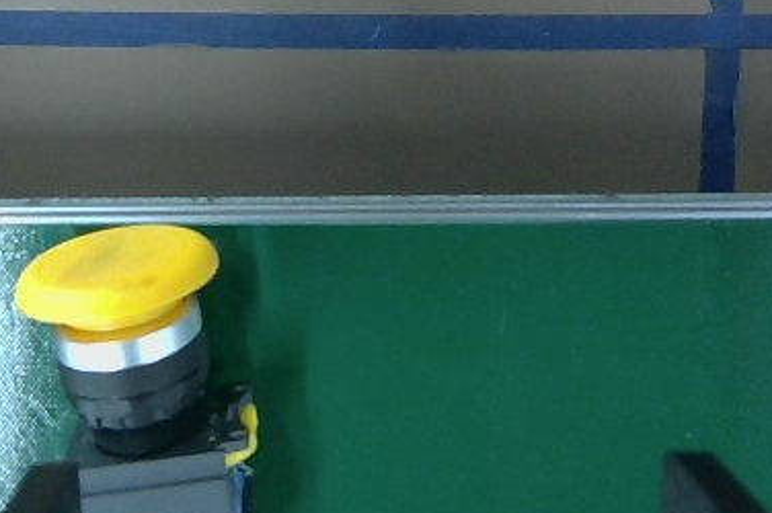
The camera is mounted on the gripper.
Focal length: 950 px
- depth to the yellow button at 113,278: 7.8 in.
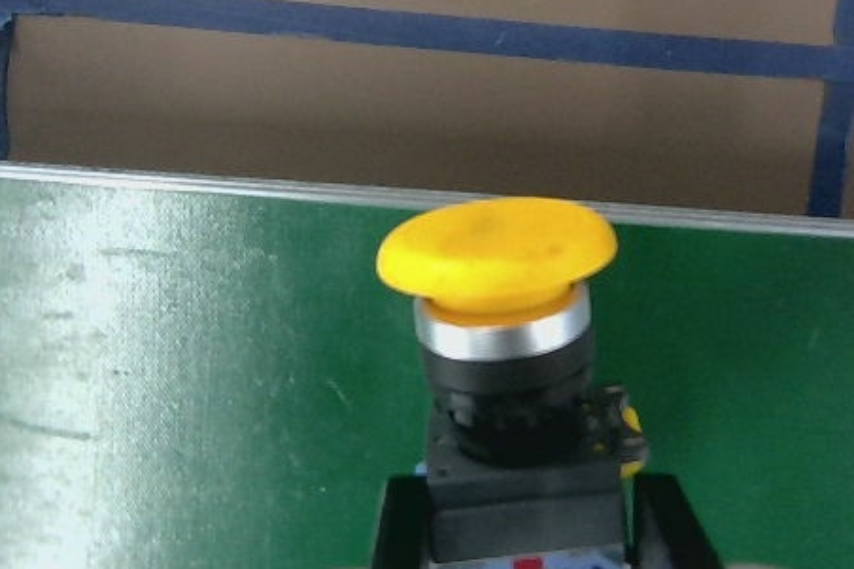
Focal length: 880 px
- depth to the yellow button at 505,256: 5.6 in.
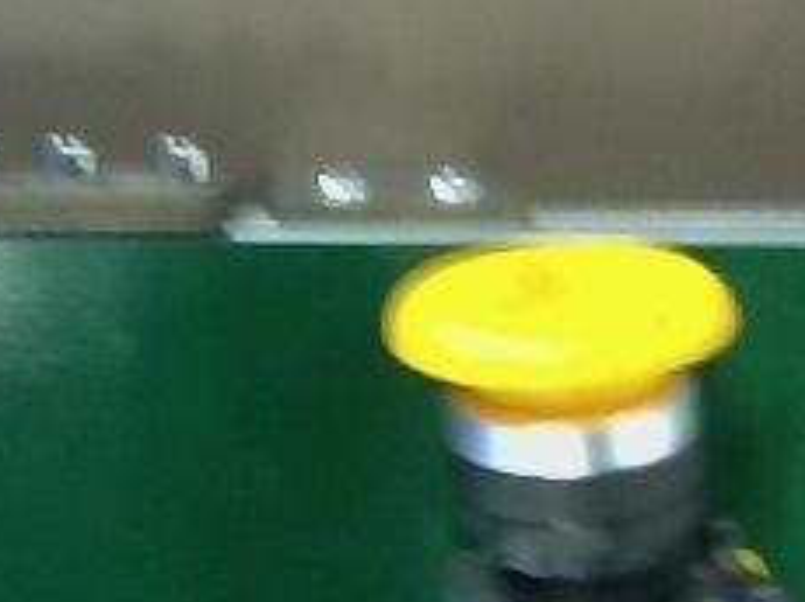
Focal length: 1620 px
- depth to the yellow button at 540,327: 7.7 in.
